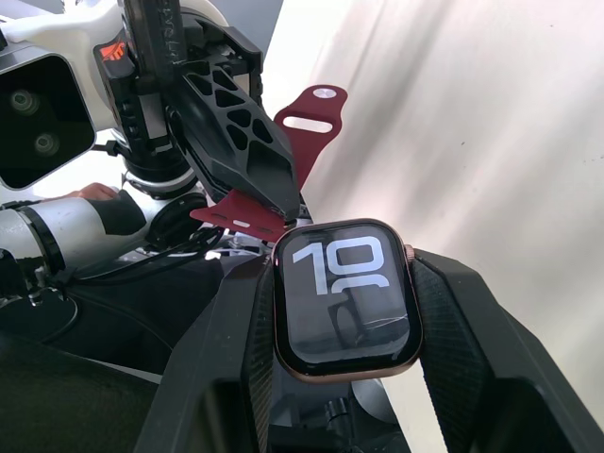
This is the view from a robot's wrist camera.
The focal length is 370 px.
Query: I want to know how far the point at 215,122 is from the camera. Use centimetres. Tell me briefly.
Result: The distance from the camera to the point at 215,122 is 11.3 cm.
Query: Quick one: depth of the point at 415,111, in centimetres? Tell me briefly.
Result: The point at 415,111 appears at a camera distance of 21.6 cm.
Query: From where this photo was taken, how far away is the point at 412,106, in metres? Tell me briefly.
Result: Looking through the camera, the point at 412,106 is about 0.220 m away.
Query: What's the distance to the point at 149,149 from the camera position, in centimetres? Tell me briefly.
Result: From the viewpoint of this photo, the point at 149,149 is 15.5 cm away.
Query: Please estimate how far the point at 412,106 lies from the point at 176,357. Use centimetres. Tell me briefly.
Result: The point at 412,106 and the point at 176,357 sit about 20.2 cm from each other.
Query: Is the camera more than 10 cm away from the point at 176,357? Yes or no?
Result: no
